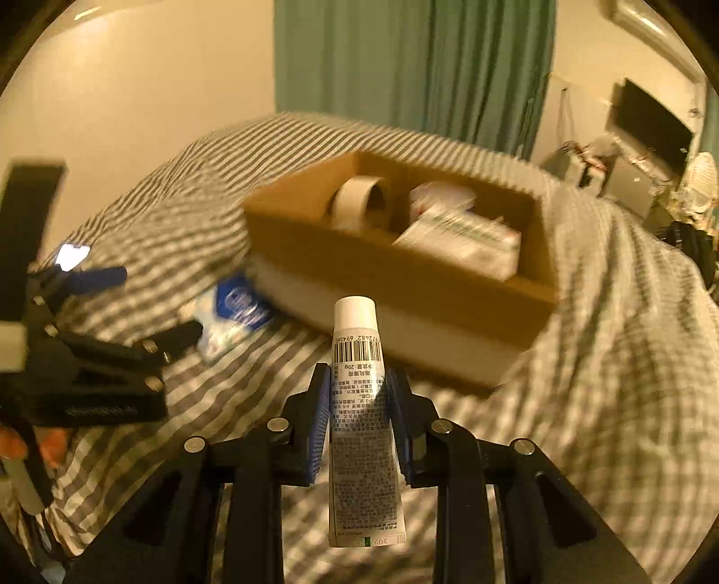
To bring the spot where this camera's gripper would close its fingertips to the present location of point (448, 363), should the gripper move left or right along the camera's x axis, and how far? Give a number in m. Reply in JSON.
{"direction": "right", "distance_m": 0.059}

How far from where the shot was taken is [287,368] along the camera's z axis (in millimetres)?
208

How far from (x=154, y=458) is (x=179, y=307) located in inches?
5.34

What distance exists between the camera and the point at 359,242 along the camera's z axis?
14.9cm

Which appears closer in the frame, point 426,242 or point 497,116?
point 426,242

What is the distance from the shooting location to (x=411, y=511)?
0.14m

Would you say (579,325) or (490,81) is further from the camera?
(490,81)

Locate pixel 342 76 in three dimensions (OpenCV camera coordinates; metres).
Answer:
(-0.079, -1.021, 0.951)

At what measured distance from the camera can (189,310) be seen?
0.20m

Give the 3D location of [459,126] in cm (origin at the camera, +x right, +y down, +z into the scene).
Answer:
(82.6, -144.3, 183.9)

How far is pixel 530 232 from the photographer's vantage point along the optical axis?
0.740ft

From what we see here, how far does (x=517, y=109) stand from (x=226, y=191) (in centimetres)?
220.5

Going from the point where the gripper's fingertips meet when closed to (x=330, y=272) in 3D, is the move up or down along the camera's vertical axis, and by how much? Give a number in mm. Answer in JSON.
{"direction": "up", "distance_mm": 54}

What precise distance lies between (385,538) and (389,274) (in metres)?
0.13

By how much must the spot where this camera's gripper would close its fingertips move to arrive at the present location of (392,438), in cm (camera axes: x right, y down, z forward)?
(1.2, 1.7, -3.0)

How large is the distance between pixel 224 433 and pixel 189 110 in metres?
0.74

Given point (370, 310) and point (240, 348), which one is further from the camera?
point (240, 348)

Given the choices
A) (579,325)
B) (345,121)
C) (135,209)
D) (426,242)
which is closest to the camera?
(426,242)

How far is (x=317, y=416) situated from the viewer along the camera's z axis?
0.09m

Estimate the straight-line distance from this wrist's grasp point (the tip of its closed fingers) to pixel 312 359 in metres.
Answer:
0.09

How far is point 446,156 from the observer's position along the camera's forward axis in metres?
0.50

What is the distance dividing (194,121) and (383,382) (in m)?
0.78

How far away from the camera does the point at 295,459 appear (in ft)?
0.22

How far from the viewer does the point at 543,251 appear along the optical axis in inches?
6.68

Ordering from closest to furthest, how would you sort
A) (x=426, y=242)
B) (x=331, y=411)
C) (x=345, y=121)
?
1. (x=331, y=411)
2. (x=426, y=242)
3. (x=345, y=121)

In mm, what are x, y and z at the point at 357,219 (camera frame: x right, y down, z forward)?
(-2, -80, 263)

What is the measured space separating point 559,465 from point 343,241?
217 millimetres
